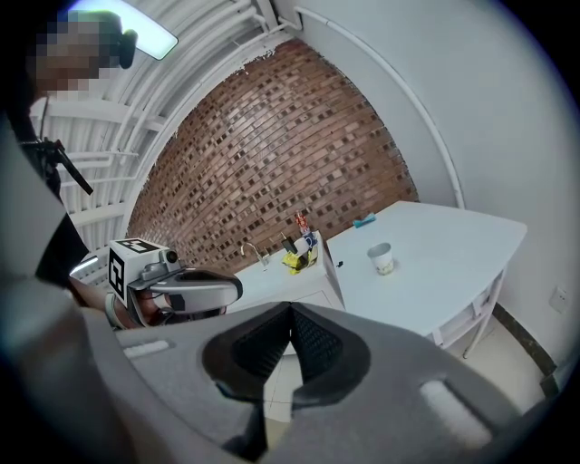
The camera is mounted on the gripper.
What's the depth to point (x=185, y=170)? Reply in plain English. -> Seen from the camera, point (x=185, y=170) lies at a depth of 1088 millimetres.
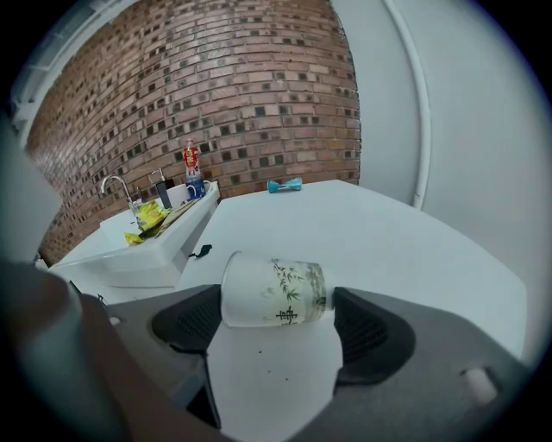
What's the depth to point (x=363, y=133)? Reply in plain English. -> Seen from the camera, point (x=363, y=133) lies at a depth of 595 millimetres.
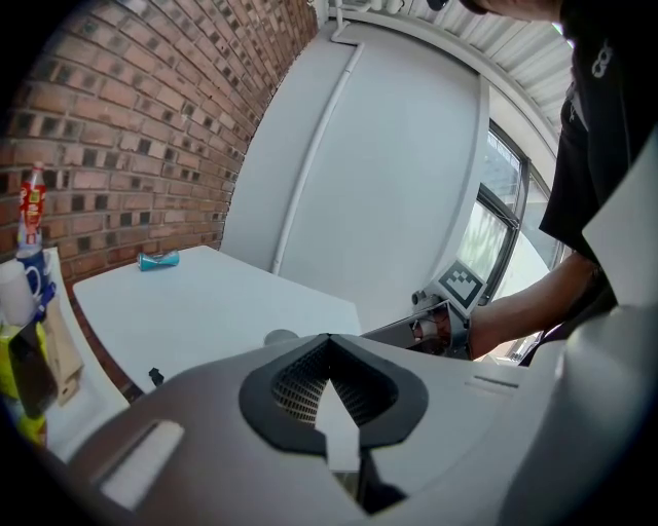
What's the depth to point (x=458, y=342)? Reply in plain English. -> Seen from the camera, point (x=458, y=342) lies at a depth of 142 millimetres.
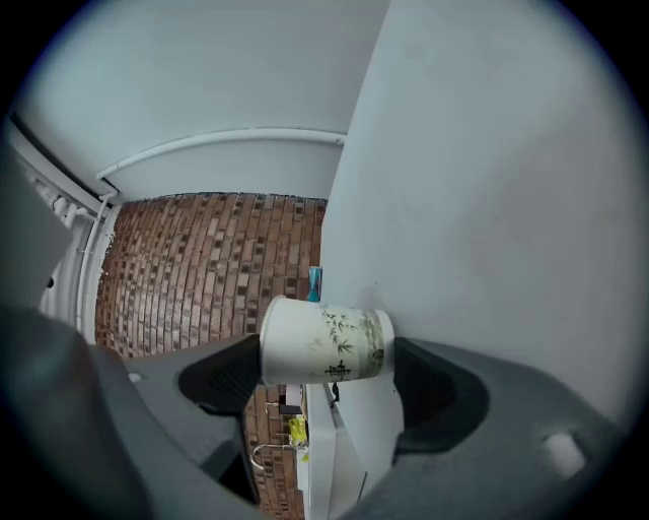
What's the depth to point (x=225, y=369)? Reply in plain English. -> Seen from the camera, point (x=225, y=369) lies at a depth of 49 millimetres.
